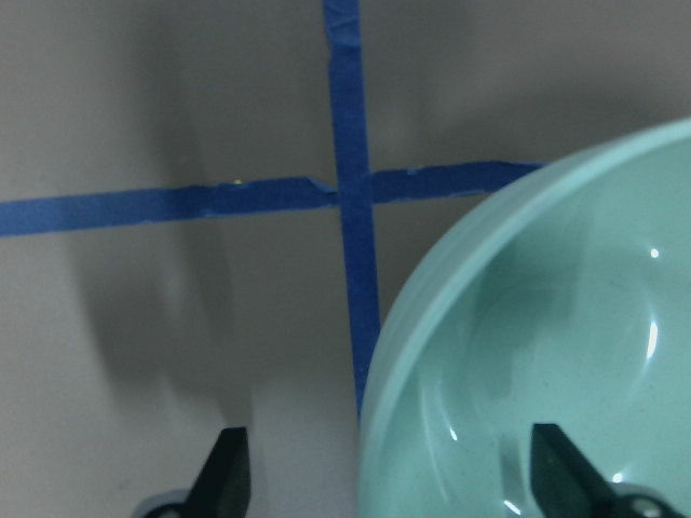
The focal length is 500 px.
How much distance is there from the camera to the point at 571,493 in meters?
0.12

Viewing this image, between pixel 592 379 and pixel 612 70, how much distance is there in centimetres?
9.9

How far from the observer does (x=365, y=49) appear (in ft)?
0.47

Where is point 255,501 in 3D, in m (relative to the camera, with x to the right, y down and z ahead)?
(-0.032, 0.082, 0.171)

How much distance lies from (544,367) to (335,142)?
0.10m

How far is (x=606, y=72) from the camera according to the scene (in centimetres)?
15.4

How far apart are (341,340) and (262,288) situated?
3.1cm

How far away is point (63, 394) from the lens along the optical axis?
0.502ft

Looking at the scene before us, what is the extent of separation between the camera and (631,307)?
162mm

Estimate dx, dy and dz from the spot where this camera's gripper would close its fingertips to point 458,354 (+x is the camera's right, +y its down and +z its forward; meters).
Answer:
(0.022, -0.028, -0.001)

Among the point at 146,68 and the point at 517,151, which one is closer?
the point at 146,68

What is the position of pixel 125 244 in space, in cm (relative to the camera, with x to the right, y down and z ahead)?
(-6.5, -0.5, 14.5)

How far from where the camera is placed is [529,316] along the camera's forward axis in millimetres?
160

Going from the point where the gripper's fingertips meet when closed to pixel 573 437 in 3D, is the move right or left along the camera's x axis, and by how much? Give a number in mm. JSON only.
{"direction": "right", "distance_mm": 64}

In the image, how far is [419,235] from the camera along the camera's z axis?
0.16 m

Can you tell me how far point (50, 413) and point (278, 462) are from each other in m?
0.07

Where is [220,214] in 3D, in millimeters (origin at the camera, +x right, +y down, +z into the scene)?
(-37, -14, 147)

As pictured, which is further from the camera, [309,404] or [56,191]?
[309,404]

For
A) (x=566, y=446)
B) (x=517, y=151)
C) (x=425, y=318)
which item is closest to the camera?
(x=425, y=318)

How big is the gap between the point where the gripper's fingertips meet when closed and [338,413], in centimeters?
1.8

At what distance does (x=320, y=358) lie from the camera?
0.16 meters

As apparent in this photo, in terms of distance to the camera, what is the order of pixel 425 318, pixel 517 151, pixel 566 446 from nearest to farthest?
1. pixel 425 318
2. pixel 566 446
3. pixel 517 151

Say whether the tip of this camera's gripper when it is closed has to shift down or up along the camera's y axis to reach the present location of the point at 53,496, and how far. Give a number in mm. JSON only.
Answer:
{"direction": "down", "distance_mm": 19}

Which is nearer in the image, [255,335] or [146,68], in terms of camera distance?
[146,68]

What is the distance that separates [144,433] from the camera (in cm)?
16.0

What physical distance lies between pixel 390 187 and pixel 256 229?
42 mm

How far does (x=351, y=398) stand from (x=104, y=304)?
0.08 metres
